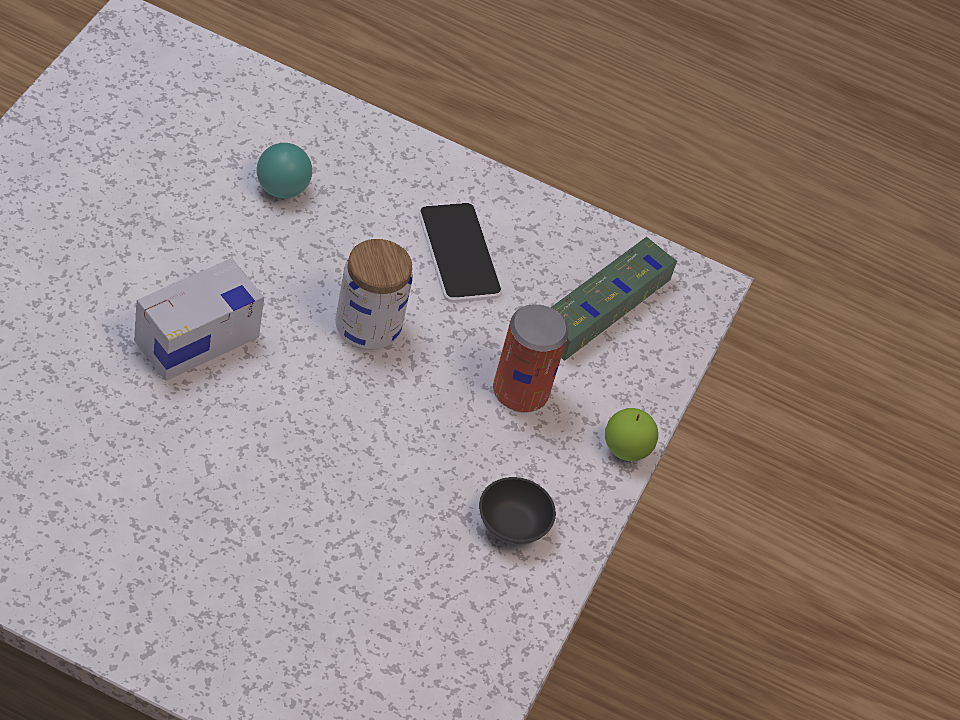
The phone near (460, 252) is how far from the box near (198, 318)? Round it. 0.4 m
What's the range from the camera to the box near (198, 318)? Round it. 2.4 m
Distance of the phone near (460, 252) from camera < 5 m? yes
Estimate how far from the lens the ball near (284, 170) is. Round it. 2.5 m
